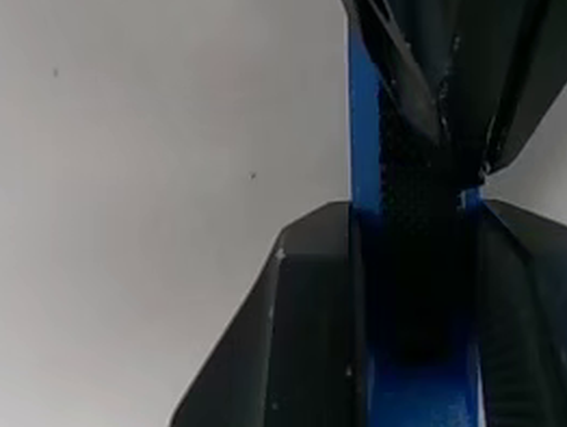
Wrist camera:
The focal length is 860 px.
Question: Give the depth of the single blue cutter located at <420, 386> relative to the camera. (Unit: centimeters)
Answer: 9.6 cm

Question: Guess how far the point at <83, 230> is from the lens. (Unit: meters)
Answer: 0.117 m

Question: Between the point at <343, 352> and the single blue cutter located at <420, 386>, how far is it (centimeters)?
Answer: 3.0 cm

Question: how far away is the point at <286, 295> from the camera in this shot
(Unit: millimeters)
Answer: 75 mm

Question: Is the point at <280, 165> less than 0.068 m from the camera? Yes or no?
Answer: no

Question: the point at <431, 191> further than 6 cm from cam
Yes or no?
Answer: yes

